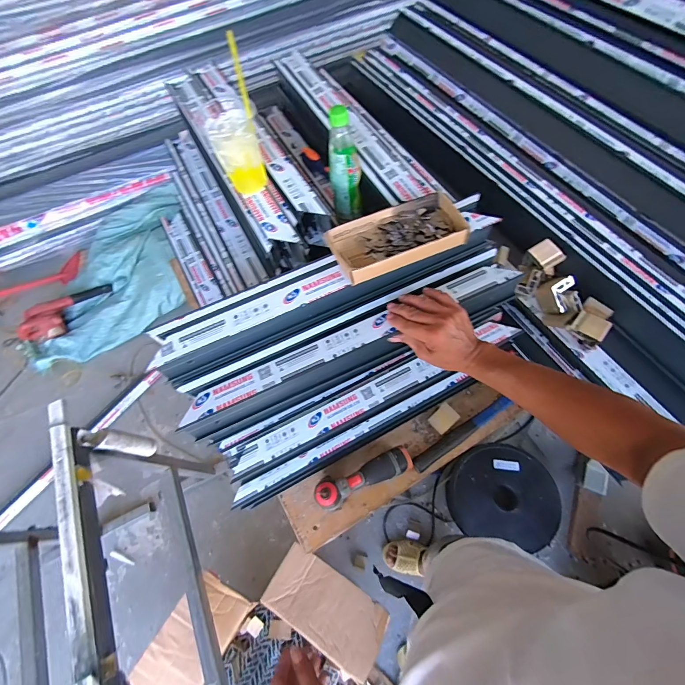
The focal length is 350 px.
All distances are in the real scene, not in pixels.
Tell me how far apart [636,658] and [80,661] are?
781 millimetres

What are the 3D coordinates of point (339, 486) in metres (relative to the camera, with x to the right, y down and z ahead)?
(-0.006, 0.254, 0.614)

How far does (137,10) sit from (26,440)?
1.981 m

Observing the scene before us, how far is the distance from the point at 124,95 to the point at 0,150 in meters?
0.630

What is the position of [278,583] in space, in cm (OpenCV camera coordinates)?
(-18.2, 68.7, 99.2)

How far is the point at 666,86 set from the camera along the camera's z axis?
24.68 inches

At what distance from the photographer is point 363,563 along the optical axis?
1219 mm

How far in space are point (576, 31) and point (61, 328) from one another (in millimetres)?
2064

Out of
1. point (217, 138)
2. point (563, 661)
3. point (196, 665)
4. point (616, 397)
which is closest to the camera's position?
point (563, 661)

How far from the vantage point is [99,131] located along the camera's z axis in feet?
5.660

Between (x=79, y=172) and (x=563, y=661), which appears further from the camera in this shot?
(x=79, y=172)

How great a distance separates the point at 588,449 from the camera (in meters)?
0.405

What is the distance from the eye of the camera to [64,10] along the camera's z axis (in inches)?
60.56

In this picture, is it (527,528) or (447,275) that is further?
(527,528)

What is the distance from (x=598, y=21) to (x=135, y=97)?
1899 millimetres

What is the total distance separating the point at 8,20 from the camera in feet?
4.976

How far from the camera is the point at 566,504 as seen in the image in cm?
118.0

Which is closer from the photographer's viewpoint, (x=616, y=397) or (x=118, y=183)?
(x=616, y=397)

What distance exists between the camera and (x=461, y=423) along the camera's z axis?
73.3cm

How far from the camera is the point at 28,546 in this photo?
101.6 centimetres

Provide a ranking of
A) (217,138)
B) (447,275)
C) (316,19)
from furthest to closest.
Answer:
(316,19)
(447,275)
(217,138)

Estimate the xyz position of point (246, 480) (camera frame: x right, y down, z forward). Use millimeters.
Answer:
(-172, 247, 624)

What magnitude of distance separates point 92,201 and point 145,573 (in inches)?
65.34
